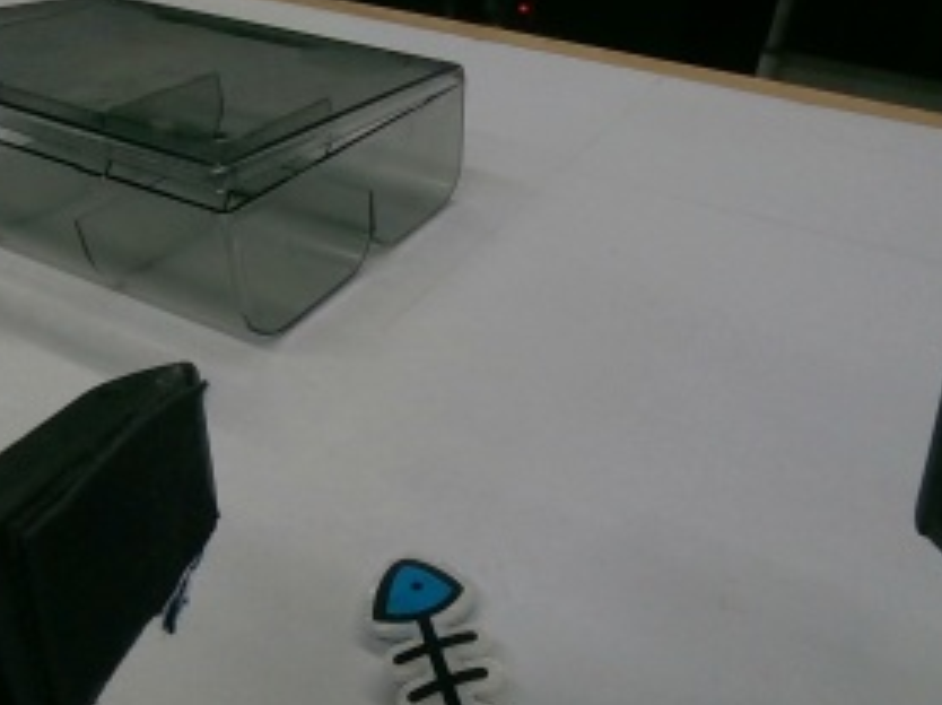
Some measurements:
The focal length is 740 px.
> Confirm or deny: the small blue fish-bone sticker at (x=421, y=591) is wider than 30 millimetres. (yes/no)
no
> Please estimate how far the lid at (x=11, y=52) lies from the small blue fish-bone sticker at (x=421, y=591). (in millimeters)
282
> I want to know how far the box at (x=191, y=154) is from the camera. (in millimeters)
179
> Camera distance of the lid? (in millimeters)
287
